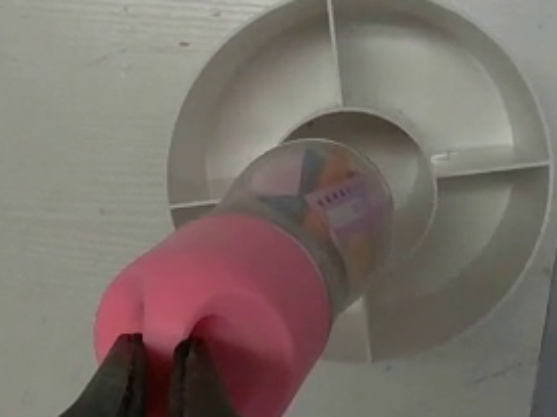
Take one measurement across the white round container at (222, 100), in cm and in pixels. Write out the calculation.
Real size: about 14.6 cm
Edges: (229, 39), (513, 289)
Size in the image = sqrt((513 - 229)^2 + (289 - 39)^2) = 378 px
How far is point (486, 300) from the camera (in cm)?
31.1
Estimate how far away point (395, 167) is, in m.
0.282
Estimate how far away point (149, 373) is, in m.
0.121
